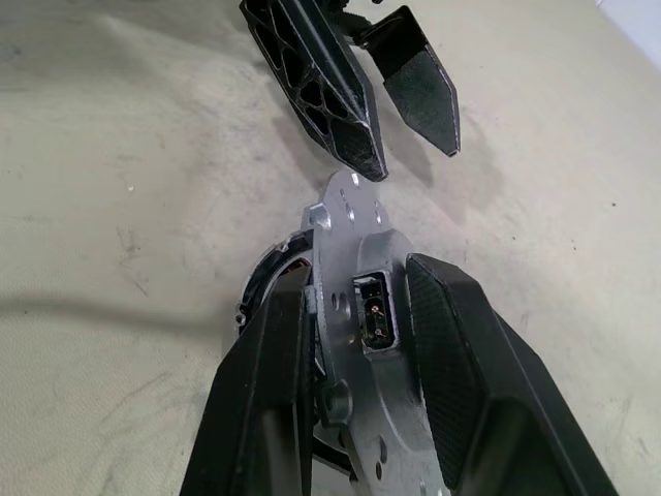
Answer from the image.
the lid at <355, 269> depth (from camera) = 10.2 cm
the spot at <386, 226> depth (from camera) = 12.9 cm
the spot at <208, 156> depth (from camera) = 18.2 cm
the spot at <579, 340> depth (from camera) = 21.3 cm
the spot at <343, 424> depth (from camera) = 7.8 cm
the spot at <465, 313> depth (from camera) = 7.0 cm
